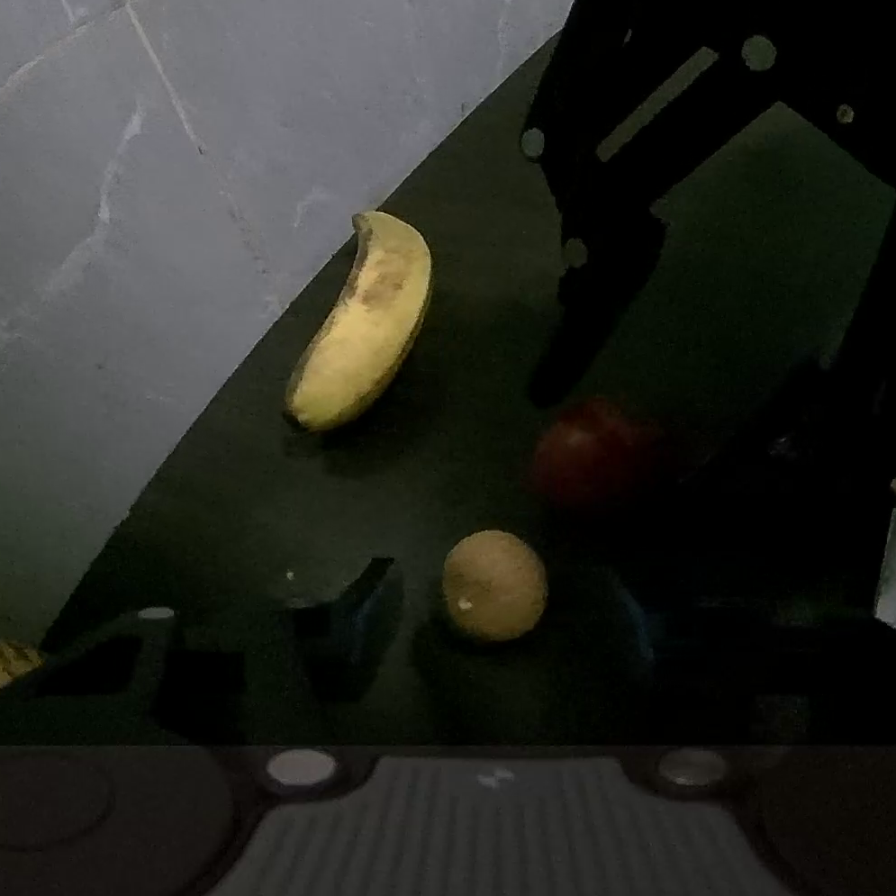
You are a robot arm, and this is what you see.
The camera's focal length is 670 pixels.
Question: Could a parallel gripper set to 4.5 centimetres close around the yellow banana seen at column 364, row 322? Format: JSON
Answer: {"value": true}

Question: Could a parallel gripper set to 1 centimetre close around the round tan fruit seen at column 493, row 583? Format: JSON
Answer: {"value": false}

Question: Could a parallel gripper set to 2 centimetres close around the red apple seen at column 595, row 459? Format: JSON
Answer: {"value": false}

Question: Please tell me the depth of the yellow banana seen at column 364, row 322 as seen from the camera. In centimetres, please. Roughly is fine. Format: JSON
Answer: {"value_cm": 21}

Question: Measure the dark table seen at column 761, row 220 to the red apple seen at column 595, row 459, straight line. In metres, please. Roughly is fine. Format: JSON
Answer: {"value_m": 0.14}

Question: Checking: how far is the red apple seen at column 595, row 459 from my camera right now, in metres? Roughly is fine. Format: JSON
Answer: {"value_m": 0.16}

